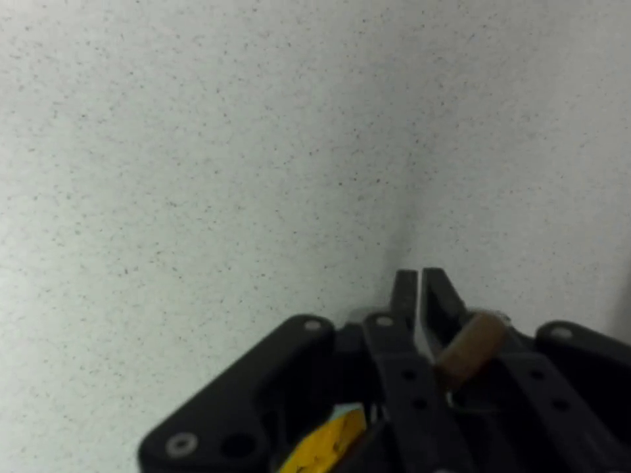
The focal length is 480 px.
Is the gap between the camera and pixel (31,164) smaller than 20 centimeters? Answer: No
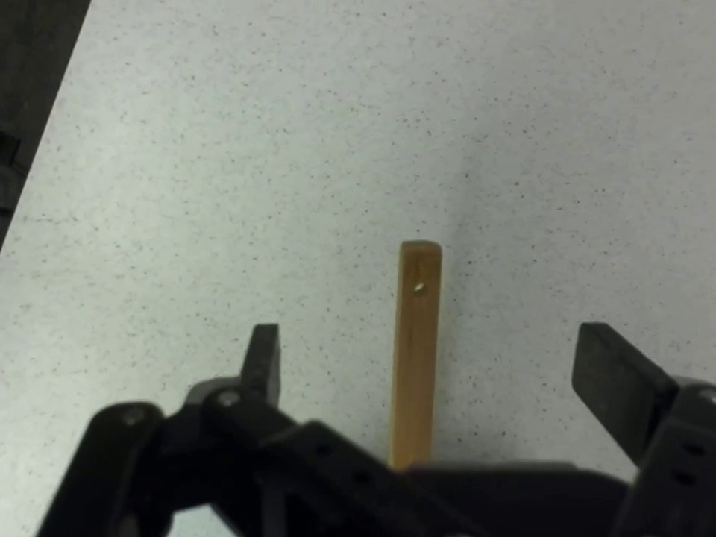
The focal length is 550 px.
Is the gap between the camera and pixel (495,451) smaller than 18 centimeters? Answer: No
